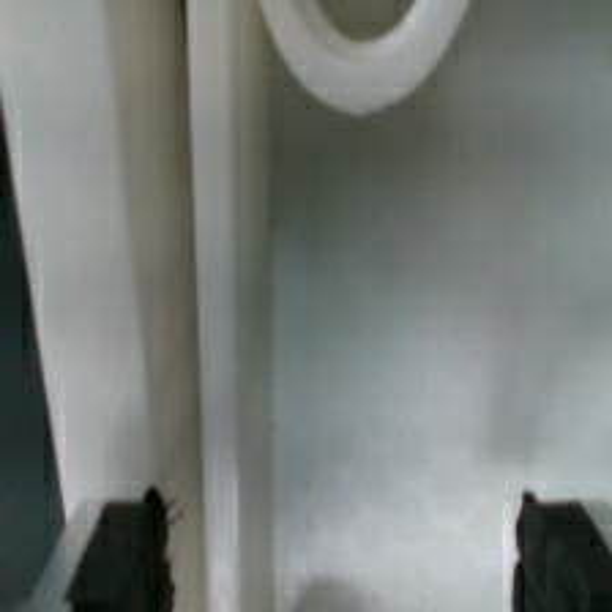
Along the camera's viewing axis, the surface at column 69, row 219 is 0.070 m out.
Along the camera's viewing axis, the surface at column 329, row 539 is 0.105 m out.
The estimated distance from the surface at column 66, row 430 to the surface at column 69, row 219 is 0.022 m.
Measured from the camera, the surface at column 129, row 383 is 0.074 m away.
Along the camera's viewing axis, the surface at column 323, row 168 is 0.089 m out.
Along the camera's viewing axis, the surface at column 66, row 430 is 0.077 m out.
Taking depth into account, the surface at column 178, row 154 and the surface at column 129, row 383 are 0.026 m apart.
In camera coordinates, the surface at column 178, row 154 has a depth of 0.084 m.
